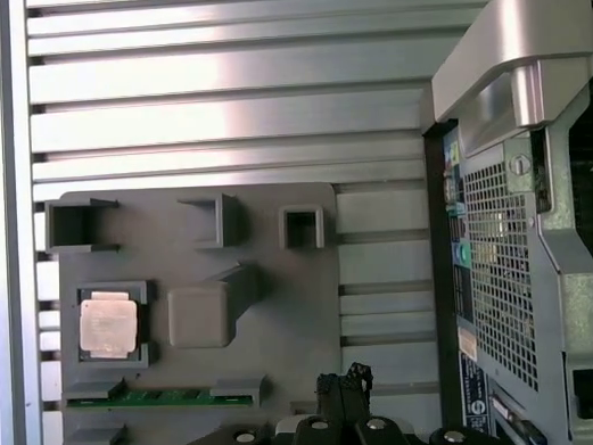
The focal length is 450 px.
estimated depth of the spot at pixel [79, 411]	34 centimeters
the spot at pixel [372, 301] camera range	35 centimeters
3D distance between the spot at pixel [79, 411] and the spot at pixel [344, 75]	32 centimeters
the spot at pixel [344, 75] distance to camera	35 centimeters
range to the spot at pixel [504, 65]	19 centimeters
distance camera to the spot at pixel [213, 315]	21 centimeters
